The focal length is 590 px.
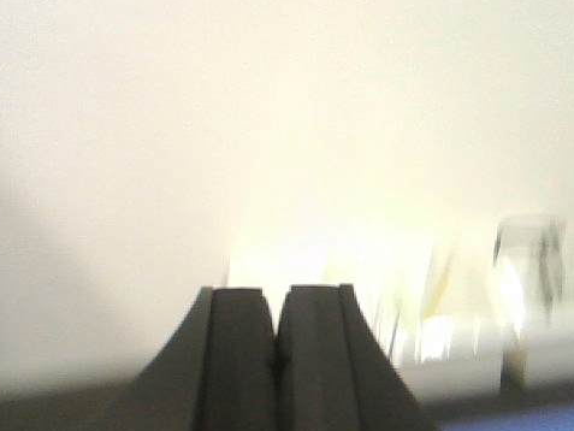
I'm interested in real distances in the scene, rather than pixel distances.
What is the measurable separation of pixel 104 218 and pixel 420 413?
794mm

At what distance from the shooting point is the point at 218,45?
807 mm

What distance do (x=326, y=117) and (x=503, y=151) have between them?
0.876 ft

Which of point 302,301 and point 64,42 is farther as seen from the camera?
point 64,42

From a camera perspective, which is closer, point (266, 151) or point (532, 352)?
point (532, 352)

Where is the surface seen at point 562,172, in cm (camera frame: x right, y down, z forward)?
(40.8, -6.4, 89.2)

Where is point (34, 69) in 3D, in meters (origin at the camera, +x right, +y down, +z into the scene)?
(-0.339, -0.196, 0.783)

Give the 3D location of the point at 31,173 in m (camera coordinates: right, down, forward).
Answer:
(-0.348, -0.057, 0.805)

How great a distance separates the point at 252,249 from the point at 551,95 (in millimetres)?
491

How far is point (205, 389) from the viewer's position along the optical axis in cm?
8.6

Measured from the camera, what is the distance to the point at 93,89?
79.8 cm

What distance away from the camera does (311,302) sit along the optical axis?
106 millimetres

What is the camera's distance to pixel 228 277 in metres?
0.85

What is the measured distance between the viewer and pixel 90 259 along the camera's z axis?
834 millimetres

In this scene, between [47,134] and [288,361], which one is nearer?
[288,361]

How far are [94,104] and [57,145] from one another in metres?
0.08

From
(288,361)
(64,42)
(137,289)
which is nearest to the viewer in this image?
(288,361)

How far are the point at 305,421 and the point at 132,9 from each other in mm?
798

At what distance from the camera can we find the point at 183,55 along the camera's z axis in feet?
2.64

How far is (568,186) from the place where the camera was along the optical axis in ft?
2.94

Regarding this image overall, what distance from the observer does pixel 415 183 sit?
870 mm

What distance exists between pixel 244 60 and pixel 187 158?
0.16 metres

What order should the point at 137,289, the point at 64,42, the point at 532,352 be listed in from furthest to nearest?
the point at 137,289, the point at 64,42, the point at 532,352
